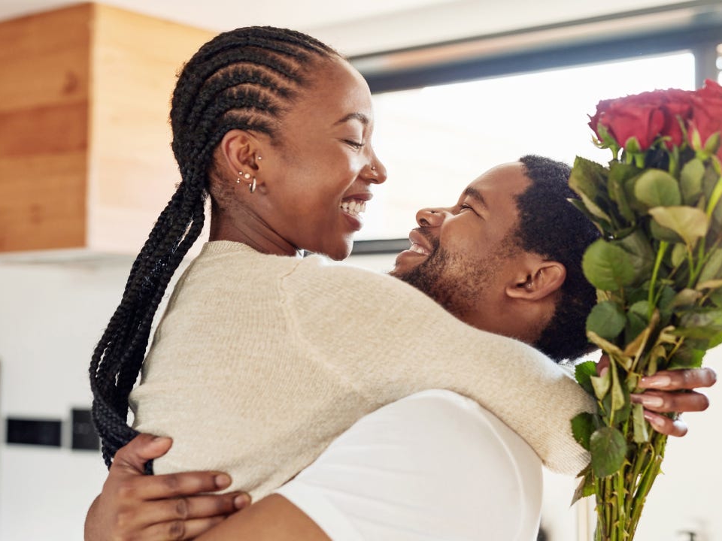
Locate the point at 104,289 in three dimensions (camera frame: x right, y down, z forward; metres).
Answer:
(-0.88, 0.07, 3.27)

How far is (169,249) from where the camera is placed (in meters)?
1.19

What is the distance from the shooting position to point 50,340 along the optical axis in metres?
3.40

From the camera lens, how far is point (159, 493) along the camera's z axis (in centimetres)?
98

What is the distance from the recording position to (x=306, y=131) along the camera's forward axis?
1.16 meters

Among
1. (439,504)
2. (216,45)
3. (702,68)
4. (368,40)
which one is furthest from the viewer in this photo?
(368,40)

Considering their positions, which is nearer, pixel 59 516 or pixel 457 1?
pixel 457 1

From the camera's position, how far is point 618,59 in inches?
100

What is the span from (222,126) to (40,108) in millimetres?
1784

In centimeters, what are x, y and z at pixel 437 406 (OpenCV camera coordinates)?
(7, 13, 90)

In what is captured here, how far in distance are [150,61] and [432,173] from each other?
906 millimetres

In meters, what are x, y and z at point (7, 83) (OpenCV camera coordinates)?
(-1.05, -0.56, 2.82)

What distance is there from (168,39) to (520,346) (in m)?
2.07

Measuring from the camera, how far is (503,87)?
110 inches

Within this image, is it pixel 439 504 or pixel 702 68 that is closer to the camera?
pixel 439 504

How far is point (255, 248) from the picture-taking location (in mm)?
1171

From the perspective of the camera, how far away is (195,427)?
984 mm

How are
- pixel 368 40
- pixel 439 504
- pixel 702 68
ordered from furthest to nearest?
1. pixel 368 40
2. pixel 702 68
3. pixel 439 504

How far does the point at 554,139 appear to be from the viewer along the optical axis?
2.67 m

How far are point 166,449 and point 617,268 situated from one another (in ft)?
1.66

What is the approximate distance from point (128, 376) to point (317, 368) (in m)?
0.36

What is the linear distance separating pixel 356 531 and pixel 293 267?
0.29 metres

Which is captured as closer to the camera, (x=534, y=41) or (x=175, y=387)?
(x=175, y=387)
